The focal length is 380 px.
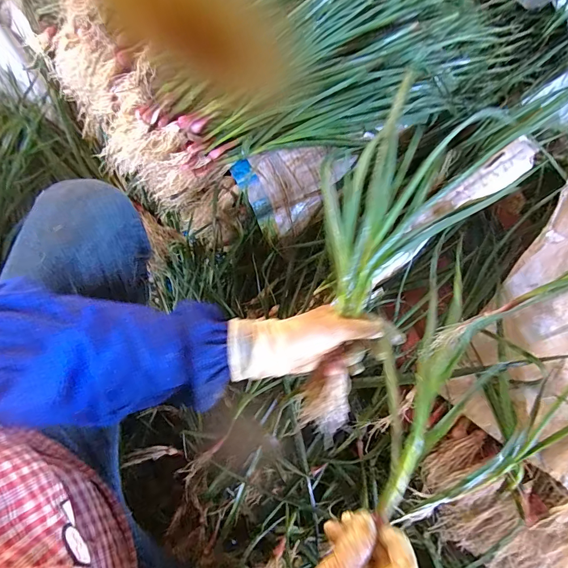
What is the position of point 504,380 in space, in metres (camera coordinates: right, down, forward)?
(0.266, 0.117, 0.459)

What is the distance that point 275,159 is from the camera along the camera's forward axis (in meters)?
0.55

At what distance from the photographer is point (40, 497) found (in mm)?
257

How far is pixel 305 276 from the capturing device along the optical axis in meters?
0.60

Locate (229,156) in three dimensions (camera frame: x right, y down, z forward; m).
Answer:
(-0.079, -0.183, 0.548)

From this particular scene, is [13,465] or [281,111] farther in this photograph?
[281,111]

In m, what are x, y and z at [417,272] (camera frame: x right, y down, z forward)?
(0.195, -0.017, 0.557)

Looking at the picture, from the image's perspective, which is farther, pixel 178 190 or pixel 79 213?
pixel 178 190

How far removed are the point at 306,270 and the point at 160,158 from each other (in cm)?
27.4

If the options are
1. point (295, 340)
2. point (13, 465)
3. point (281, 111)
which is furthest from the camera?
point (281, 111)

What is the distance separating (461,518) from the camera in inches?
18.42

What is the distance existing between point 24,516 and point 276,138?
1.605ft

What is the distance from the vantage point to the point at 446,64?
1.862 ft

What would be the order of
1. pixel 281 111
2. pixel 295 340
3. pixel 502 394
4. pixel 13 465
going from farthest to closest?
pixel 281 111
pixel 502 394
pixel 295 340
pixel 13 465

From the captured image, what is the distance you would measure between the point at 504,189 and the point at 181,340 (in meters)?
0.46

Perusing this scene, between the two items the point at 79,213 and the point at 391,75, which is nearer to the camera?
the point at 79,213

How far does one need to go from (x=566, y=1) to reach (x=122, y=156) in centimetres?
81.1

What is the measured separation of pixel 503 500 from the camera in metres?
0.43

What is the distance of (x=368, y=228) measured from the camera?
1.432ft

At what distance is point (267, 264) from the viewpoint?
59.1 centimetres

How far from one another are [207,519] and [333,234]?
43.3cm

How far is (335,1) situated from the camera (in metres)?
0.50

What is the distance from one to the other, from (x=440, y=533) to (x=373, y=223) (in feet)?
1.33
